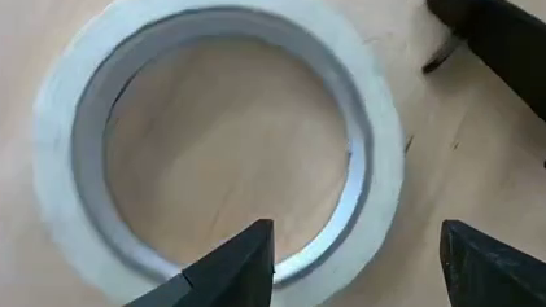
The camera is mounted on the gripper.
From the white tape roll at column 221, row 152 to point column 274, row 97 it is 2.4 cm.
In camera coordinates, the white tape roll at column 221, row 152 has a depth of 13.4 cm.
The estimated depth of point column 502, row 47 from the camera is 13.1 cm.
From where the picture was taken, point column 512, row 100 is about 14.4 cm away.
